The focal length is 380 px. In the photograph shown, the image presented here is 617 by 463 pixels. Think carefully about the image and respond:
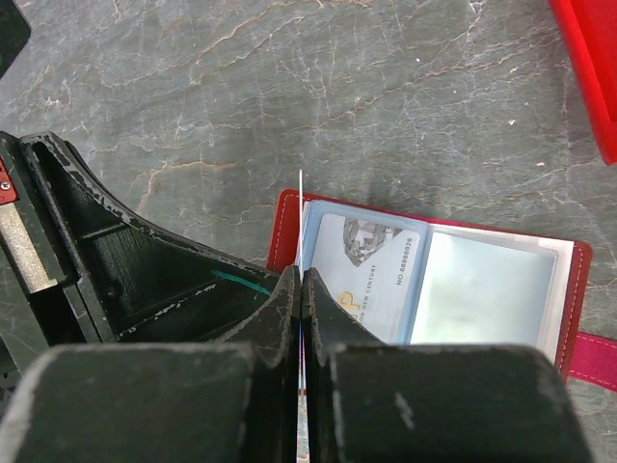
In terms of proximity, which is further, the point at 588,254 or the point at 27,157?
the point at 588,254

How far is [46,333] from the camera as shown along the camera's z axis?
120 millimetres

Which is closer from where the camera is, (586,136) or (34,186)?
(34,186)

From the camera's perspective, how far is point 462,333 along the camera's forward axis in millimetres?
195

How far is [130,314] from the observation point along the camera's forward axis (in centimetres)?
14.8

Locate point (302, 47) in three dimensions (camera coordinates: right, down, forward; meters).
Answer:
(-0.003, -0.121, 0.246)

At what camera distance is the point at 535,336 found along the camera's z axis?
18.2 centimetres

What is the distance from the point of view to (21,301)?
4.54 inches

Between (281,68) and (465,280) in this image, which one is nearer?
(465,280)

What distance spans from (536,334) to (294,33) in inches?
8.96

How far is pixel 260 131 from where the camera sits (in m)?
0.255

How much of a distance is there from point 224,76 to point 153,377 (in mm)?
273

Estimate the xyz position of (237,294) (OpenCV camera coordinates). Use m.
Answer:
(-0.032, 0.028, 0.172)

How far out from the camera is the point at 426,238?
202 mm

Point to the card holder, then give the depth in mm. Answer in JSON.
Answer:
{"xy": [576, 290], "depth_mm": 176}

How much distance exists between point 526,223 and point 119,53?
0.335m

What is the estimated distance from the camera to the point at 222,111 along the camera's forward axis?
0.269 metres

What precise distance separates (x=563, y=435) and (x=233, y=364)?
1.08 inches
